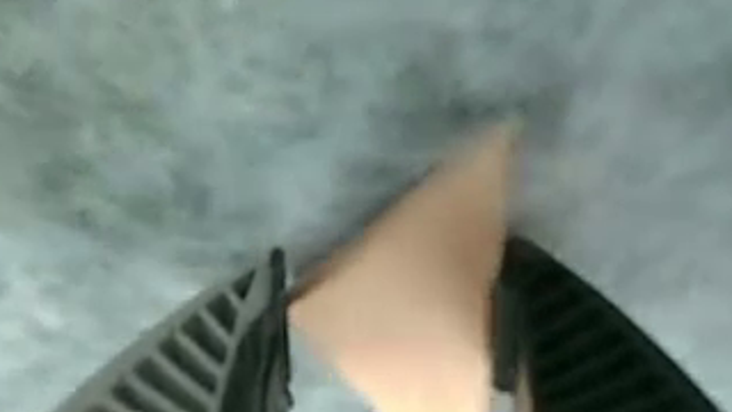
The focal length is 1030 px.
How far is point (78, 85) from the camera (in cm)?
10.9
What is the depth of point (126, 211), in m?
0.116
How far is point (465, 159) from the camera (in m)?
0.115
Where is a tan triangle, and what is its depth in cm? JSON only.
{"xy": [419, 314], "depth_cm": 11.9}
